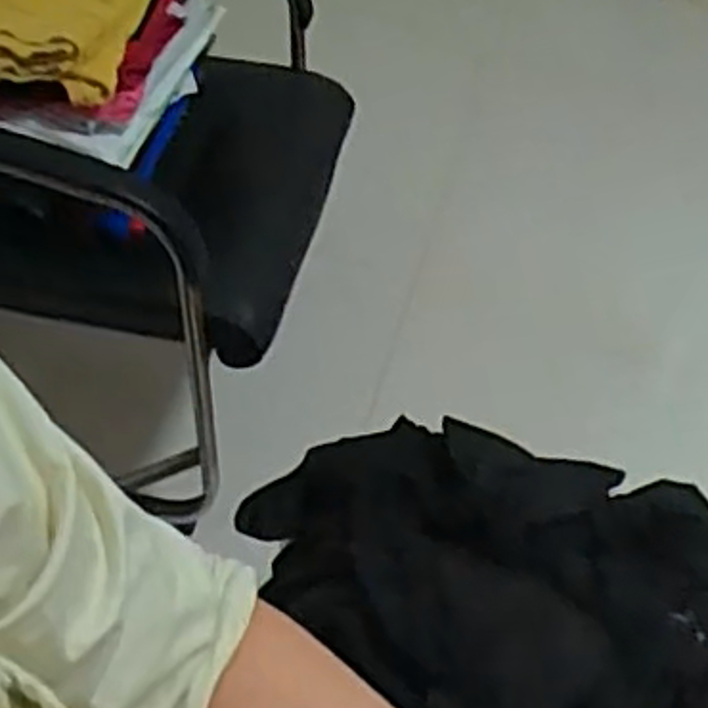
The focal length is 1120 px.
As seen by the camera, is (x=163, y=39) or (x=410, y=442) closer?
(x=410, y=442)

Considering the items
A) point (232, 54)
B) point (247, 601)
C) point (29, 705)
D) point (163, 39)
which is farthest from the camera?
point (232, 54)

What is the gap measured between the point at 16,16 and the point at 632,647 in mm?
900

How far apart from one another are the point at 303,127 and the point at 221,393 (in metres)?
0.408

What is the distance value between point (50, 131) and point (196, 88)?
0.241 metres

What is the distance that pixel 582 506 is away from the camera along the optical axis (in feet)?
3.166

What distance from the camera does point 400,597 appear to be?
0.936 meters

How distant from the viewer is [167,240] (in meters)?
1.170

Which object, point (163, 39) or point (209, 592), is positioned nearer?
point (209, 592)

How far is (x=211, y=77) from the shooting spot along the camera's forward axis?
5.258 feet

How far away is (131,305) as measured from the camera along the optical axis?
4.370 ft

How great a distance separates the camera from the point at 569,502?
3.168ft

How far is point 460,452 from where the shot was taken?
1.011 metres

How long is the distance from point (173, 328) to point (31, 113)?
0.298 meters

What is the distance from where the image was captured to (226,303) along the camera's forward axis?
128.2 cm

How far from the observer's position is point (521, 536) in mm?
928

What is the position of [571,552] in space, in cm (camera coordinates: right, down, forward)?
(17.6, 16.1, 93.2)

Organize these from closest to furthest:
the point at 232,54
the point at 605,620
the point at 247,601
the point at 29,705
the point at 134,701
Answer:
the point at 29,705
the point at 134,701
the point at 247,601
the point at 605,620
the point at 232,54

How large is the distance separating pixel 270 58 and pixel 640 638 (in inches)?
38.29

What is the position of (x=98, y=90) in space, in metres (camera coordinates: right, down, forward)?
(-0.280, -0.289, 1.214)

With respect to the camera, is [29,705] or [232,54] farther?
[232,54]

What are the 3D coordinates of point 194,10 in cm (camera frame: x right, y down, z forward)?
(-19.6, -42.2, 136.1)

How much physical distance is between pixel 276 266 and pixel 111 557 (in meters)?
0.921
